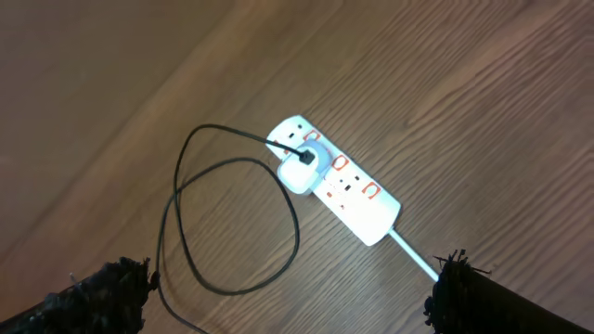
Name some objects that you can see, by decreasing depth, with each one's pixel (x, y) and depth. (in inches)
- white usb charger: [300, 177]; 14.8 in
- white power strip: [356, 199]; 14.7 in

